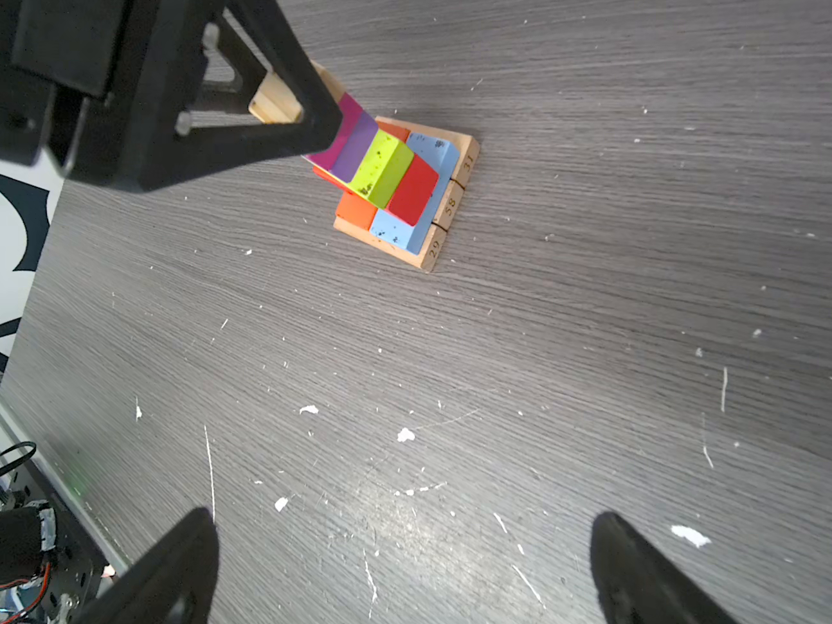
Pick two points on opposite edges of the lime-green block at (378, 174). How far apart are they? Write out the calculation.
Actual size ~ 2.9 cm
Endpoints: (365, 198), (399, 139)
Size in pixels = sqrt((399 - 365)**2 + (198 - 139)**2) = 68 px
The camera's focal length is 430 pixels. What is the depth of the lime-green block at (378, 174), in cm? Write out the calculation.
Distance from the camera = focal length * actual size / size in pixels = 430 * 2.9 / 68 = 18.3 cm
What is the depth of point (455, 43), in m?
0.280
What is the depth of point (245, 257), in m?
0.351
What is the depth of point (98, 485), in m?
0.401
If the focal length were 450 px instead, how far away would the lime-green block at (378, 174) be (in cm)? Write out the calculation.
Distance from the camera = focal length * actual size / size in pixels = 450 * 2.9 / 68 = 19.2 cm
